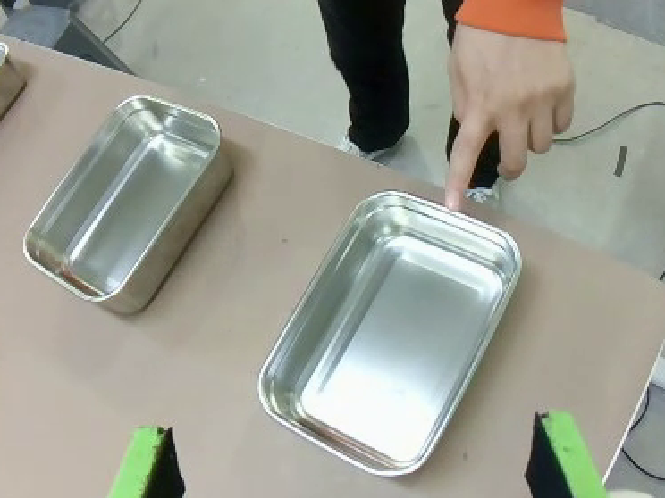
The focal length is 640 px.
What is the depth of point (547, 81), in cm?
42.3
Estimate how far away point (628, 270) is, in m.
0.449
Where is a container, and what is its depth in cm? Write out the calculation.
Location: (381, 345)
Endpoints: (326, 449), (453, 213)
Span in pixels = √((453 - 326)² + (449 - 213)²) = 268 px
Physical span ≈ 18.8 cm
Distance = focal length × physical span / span in pixels = 640 × 18.8 / 268 = 44.9 cm
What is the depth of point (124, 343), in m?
0.525
